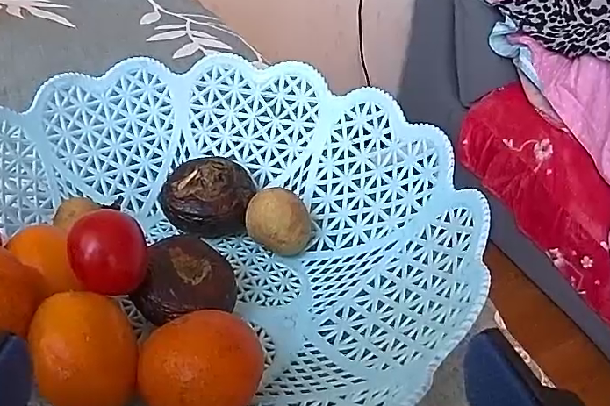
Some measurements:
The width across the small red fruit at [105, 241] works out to 2.6 cm.
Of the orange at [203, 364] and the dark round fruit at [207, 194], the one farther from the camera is the dark round fruit.
